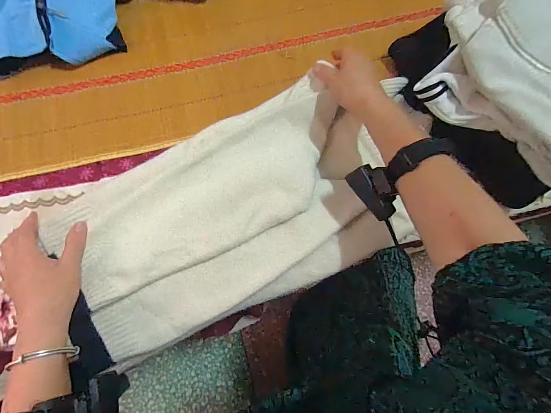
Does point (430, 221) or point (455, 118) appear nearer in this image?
point (430, 221)

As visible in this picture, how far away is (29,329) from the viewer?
311 mm

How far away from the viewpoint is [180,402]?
0.76 metres

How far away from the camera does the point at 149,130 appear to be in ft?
1.63

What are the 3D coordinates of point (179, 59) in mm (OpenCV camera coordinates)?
(-174, -265, 549)

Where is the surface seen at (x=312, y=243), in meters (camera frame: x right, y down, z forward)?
(0.050, 0.051, 0.433)

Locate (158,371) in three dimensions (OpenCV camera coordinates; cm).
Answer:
(-30.0, 41.9, 77.2)

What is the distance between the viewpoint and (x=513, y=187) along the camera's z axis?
482mm

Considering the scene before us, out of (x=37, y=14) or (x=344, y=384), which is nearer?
(x=344, y=384)

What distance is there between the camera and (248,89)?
530mm

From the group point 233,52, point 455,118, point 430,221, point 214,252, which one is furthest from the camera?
point 233,52

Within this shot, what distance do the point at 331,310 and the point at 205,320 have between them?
0.20 metres

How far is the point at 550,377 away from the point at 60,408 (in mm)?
399

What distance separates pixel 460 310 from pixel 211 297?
0.936 ft

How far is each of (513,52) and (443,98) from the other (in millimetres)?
93

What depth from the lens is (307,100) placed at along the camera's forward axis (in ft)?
1.53

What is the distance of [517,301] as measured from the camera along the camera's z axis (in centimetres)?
23.2

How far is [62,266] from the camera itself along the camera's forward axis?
35.4 centimetres

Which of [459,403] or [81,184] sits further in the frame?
[81,184]

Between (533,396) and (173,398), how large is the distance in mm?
786

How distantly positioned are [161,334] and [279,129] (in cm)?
32.7

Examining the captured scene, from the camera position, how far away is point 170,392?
0.76m

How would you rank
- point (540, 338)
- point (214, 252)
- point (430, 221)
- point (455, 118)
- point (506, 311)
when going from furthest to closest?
point (455, 118), point (214, 252), point (430, 221), point (506, 311), point (540, 338)
